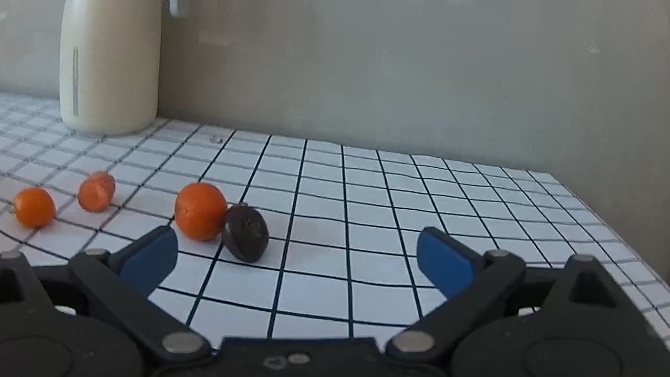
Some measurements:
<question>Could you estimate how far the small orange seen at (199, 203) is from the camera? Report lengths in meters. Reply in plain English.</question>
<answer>Somewhere near 0.274 m.</answer>
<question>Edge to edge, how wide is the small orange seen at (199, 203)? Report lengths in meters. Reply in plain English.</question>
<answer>The small orange seen at (199, 203): about 0.038 m.</answer>
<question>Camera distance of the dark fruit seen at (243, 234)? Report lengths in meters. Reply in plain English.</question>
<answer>0.266 m from the camera.</answer>
